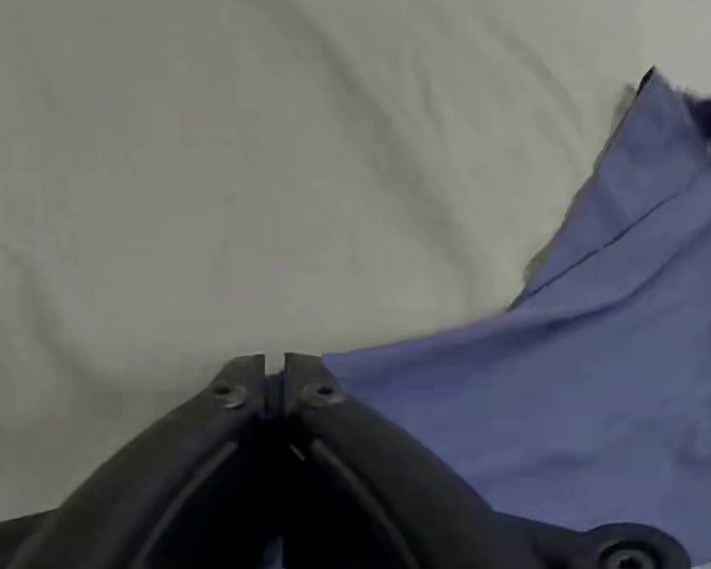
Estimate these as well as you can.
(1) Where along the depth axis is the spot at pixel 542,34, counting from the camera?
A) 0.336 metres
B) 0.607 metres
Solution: A
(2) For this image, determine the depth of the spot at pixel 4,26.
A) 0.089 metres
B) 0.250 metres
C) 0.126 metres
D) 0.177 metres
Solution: D
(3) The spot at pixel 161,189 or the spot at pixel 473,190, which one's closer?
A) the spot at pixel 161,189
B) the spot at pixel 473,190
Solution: A
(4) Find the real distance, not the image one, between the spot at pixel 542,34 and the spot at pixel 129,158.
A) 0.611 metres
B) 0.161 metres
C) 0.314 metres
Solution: C
